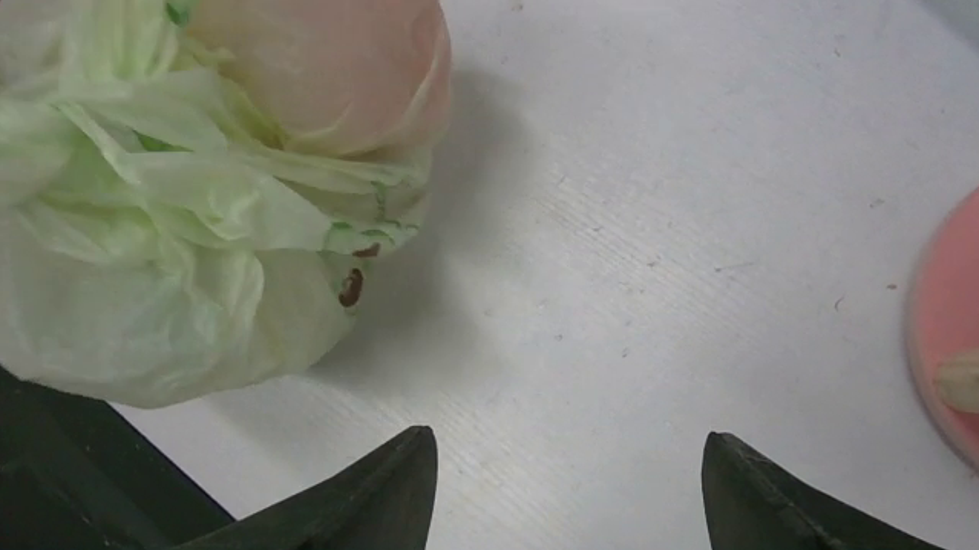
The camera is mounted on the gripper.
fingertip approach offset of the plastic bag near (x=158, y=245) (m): 0.103
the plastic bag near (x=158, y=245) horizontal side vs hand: left
